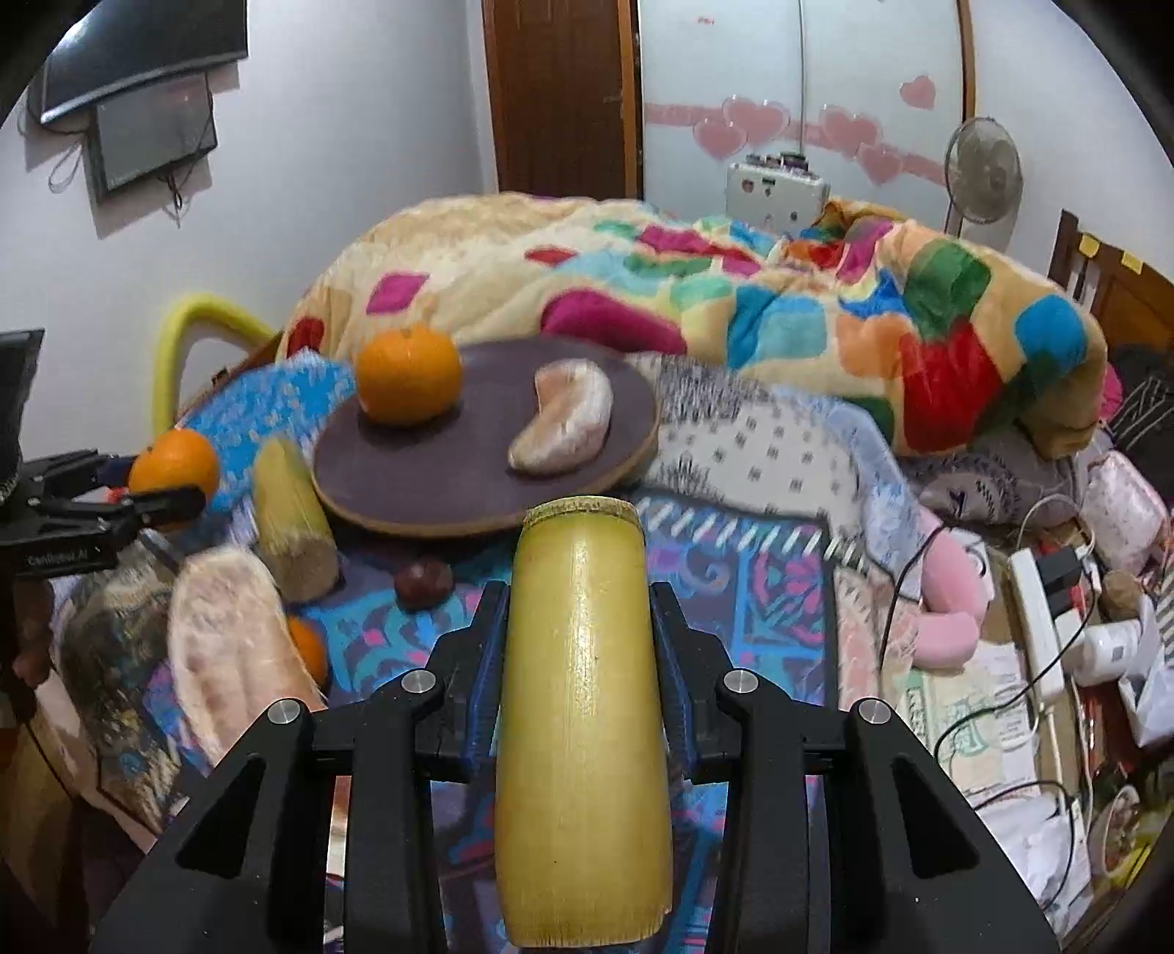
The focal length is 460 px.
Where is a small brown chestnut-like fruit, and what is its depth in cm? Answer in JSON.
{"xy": [424, 583], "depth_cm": 16.8}
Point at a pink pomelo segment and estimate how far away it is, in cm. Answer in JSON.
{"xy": [562, 425], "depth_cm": 21.3}
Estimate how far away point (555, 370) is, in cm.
27.1
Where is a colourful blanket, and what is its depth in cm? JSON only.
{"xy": [734, 293], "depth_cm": 46.6}
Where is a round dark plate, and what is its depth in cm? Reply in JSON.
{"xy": [456, 470], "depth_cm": 22.8}
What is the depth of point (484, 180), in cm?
230.9
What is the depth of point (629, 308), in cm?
42.8
